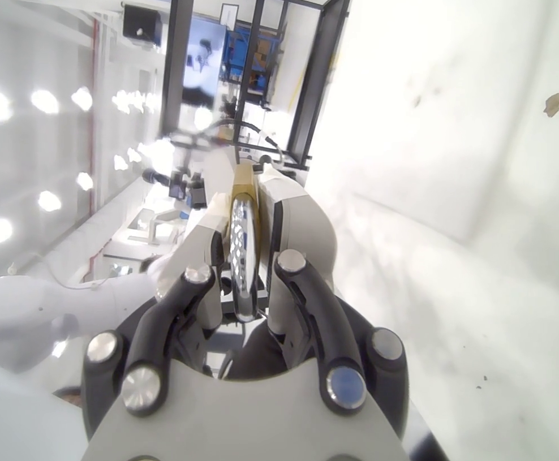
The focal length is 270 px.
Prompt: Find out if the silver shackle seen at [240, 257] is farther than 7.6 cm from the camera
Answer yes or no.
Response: yes

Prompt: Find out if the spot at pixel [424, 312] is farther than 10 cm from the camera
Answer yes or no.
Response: yes

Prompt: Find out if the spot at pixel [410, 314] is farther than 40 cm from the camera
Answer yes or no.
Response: no

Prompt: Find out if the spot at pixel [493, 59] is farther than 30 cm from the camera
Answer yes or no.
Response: no

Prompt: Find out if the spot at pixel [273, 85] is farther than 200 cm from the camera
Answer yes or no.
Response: yes

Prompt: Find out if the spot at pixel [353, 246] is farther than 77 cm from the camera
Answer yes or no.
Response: no

